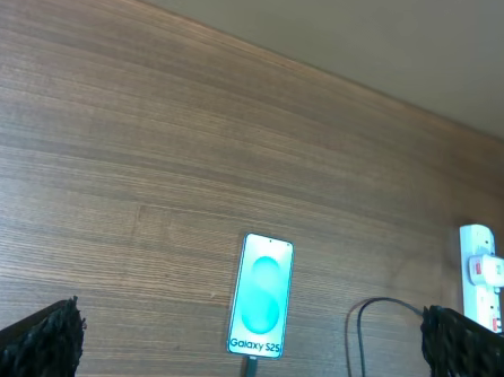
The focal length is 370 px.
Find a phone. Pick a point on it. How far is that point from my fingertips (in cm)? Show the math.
Where the fingertips would meet: pixel (257, 323), depth: about 9.5 cm
Phone: pixel (258, 316), depth: about 45.0 cm
Forward = object depth - fingertip depth = 45.0 - 9.5 = 35.5 cm
Right of the fingertips: about -0.2 cm
Down from the fingertips: about 11.7 cm
Total distance = sqrt(forward^2 + right^2 + down^2) = sqrt(35.5^2 + (-0.2)^2 + 11.7^2) = 37.4 cm
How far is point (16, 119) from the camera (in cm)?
40.6
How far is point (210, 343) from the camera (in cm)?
42.6
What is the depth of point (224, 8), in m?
0.509
